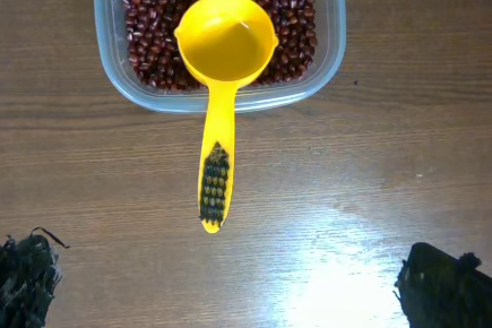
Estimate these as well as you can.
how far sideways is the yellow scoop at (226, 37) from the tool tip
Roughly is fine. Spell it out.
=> left by five millimetres
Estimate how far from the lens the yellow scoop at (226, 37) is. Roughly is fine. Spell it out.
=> two hundred forty-nine millimetres
